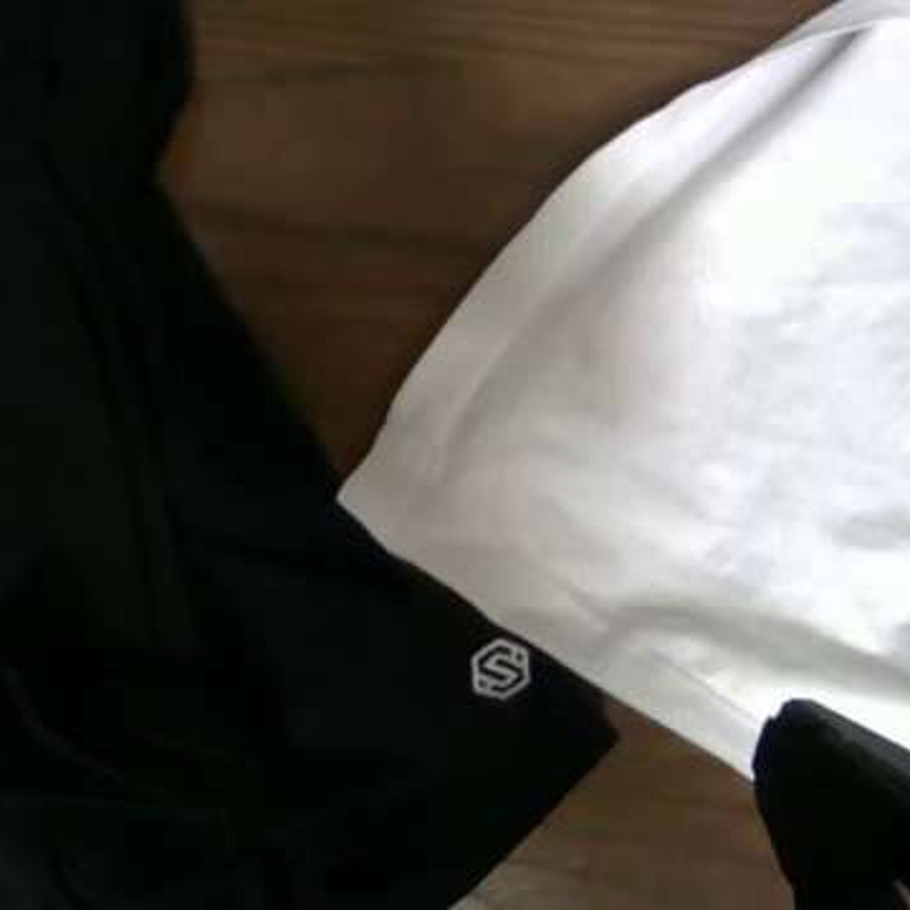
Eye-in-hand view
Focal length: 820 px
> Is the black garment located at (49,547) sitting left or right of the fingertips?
left
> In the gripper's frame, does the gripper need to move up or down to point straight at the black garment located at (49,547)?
down
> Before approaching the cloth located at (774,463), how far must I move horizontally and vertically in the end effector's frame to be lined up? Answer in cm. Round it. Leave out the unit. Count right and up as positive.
(13, -5)
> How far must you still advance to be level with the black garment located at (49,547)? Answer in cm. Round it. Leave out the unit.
14
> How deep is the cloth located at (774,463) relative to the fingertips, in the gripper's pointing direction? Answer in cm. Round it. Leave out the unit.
17
